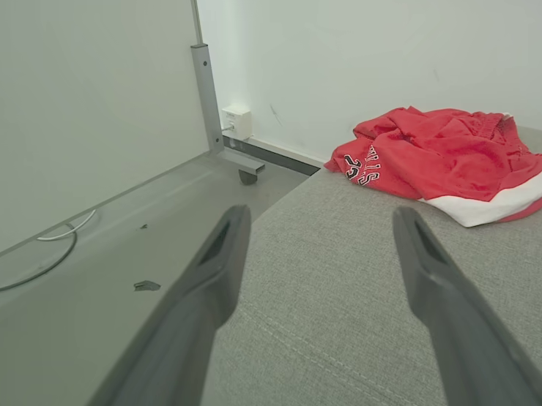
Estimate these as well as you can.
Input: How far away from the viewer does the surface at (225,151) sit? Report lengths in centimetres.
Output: Around 109.2 cm.
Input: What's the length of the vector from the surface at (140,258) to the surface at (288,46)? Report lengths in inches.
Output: Around 24.9 in.
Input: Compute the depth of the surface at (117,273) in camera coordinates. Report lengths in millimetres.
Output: Around 810 mm.
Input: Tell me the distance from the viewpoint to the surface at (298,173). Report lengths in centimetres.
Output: Around 108.4 cm.
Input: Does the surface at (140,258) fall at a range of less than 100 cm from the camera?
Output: Yes.
